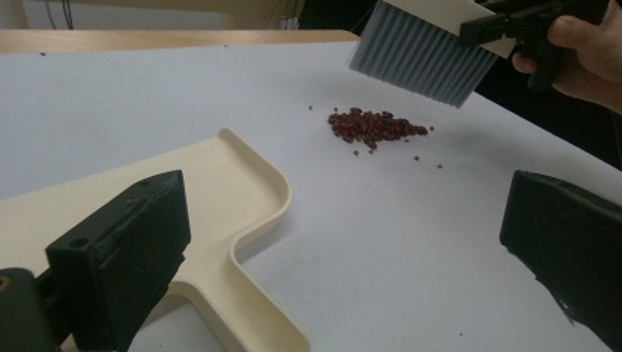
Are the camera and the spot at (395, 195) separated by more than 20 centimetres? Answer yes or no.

Yes

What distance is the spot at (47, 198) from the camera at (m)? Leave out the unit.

0.185

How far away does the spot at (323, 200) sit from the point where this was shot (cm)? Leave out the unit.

25.5

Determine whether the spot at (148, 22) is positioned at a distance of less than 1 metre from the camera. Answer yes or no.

No

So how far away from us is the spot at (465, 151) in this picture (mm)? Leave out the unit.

393

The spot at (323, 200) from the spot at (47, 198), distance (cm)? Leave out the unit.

17.9

